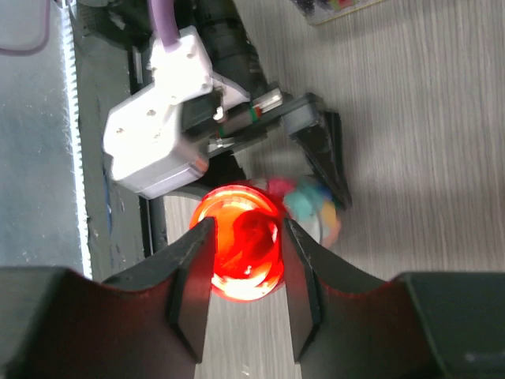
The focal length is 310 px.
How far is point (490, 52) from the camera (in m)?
0.211
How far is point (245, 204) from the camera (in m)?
0.159
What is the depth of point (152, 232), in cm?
39.6
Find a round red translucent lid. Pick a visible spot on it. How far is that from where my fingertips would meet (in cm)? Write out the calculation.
Where the fingertips would meet: pixel (247, 226), depth ≈ 14.9 cm
Round red translucent lid: pixel (248, 262), depth ≈ 15.6 cm
Ahead = object depth − fingertip depth = 15.6 − 14.9 = 0.7 cm
Right of the fingertips ≈ 0.0 cm
Down from the fingertips ≈ 1.9 cm
Distance = √(ahead² + right² + down²) = √(0.7² + 0.0² + 1.9²) = 2.0 cm
